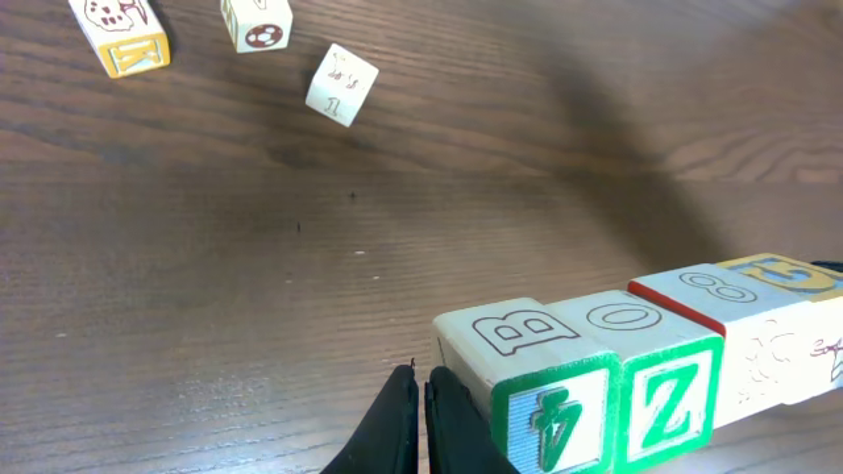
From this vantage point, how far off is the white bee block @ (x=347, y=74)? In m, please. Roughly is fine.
0.24 metres

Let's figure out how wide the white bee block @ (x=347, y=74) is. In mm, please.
30 millimetres

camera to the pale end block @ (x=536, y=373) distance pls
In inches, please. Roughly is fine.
3 inches

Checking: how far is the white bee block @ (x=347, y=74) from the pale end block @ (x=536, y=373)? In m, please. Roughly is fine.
0.21 metres

